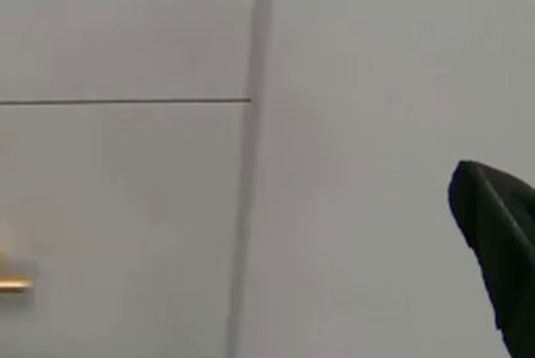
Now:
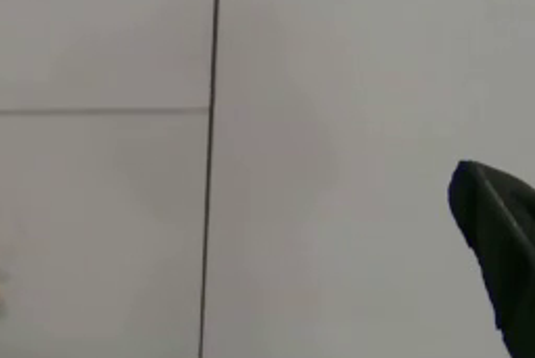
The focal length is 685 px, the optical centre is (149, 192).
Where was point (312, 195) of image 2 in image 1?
[348, 187]
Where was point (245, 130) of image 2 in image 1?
[284, 121]
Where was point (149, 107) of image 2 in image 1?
[188, 97]
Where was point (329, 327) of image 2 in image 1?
[358, 321]
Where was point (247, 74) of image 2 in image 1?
[289, 63]
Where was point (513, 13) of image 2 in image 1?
out of view
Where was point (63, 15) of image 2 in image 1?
[106, 3]
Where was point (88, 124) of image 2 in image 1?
[126, 114]
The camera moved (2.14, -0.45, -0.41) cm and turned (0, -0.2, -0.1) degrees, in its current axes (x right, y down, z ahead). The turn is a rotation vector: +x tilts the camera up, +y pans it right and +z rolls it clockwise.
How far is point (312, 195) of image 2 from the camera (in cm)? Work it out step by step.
Match in image 1: (348, 187)
Lens distortion: small
Corrected for the turn = (348, 187) rotated by (0, 0.2, 0.1) degrees = (351, 187)
Disparity in x = 351 - 312 = 39 px
Pixels from centre = 351 - 149 = 202 px
Depth = (focal length × move right - pixels from centre × move ahead) / disparity = (685 × 2.14 - 202 × (-0.41)) / 39 = (1465.9 - (-82.82)) / 39 = 1548.72 / 39 = 39.7 cm
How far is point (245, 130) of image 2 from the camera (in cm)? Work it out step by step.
Match in image 1: (284, 121)
Lens distortion: small
Corrected for the turn = (284, 121) rotated by (0, 0.2, 0.1) degrees = (287, 121)
Disparity in x = 287 - 245 = 42 px
Pixels from centre = 287 - 149 = 138 px
Depth = (focal length × move right - pixels from centre × move ahead) / disparity = (685 × 2.14 - 138 × (-0.41)) / 42 = (1465.9 - (-56.58)) / 42 = 1522.48 / 42 = 36.2 cm
